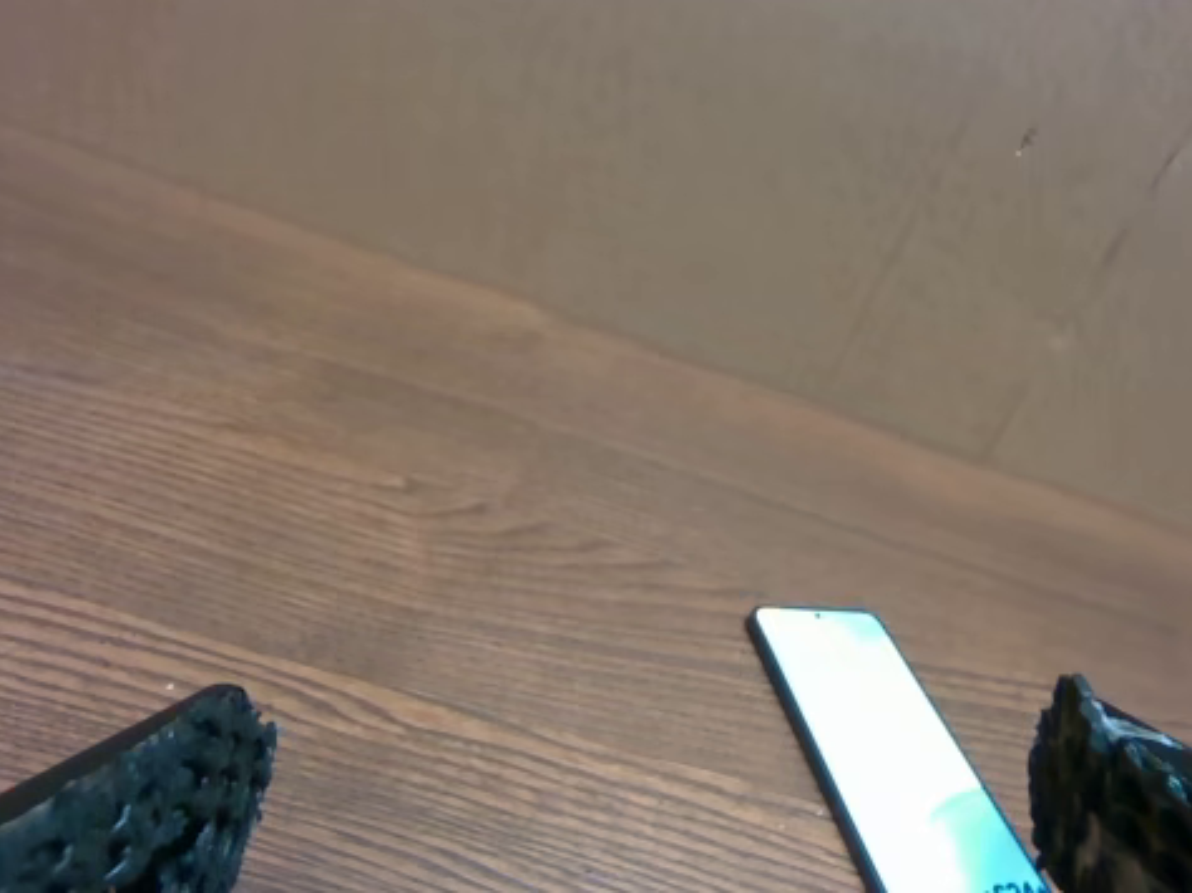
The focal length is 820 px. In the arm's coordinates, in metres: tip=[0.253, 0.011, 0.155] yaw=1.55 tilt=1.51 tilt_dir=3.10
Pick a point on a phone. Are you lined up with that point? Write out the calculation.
Phone: at (929, 833)
Spot straight below the gripper: below the image
Error right in the image ≈ 0.170 m
Error up in the image ≈ 0.129 m
Image right, in the arm's axes = (cos(yaw), sin(yaw)) = (cos(1.55), sin(1.55)) = (0.021, 1.000)
Image up, in the arm's axes = (-sin(yaw), cos(yaw)) = (-1.000, 0.021)
Move = error right · image right + error up · image up = 0.170 · (0.021, 1.000) + 0.129 · (-1.000, 0.021) = (-0.125, 0.173) m
Target = tip + move = (0.253, 0.011) + (-0.125, 0.173) = (0.128, 0.184) m
Length of the move = √((-0.125)² + 0.173²) = 0.213 m
Lined up (within 0.02 m)? 0.213 ≥ 0.02, so no
